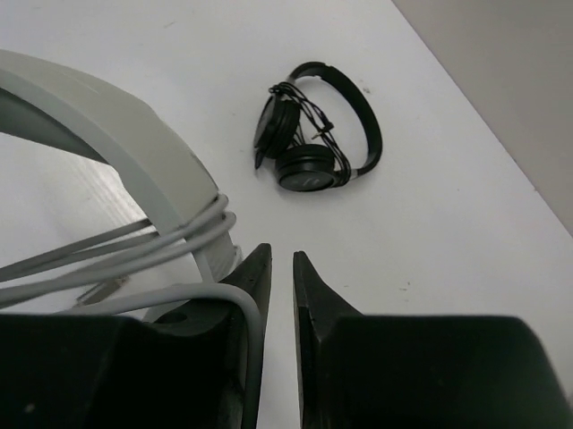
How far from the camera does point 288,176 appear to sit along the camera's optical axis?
37.5 centimetres

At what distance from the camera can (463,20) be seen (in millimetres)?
475

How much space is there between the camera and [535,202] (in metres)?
0.551

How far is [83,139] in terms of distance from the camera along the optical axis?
0.327 feet

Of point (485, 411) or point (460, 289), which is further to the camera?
point (460, 289)

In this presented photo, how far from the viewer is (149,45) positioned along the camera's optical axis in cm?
40.3

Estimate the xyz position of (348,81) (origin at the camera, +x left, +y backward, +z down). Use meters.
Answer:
(-0.070, -0.450, -0.167)

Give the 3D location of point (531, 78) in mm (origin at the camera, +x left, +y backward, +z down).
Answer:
(-312, -457, -176)

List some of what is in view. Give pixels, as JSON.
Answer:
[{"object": "cable", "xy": [180, 234]}]

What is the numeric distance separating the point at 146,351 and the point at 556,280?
65.7 cm

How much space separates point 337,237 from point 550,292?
0.360 meters

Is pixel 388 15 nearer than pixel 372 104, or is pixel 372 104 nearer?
pixel 372 104

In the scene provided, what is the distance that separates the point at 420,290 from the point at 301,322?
417mm

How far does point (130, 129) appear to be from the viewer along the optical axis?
109 millimetres

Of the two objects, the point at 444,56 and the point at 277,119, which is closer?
the point at 277,119

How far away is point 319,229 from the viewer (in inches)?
16.80

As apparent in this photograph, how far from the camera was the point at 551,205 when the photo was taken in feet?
1.814

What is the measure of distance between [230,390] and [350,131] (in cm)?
42.8
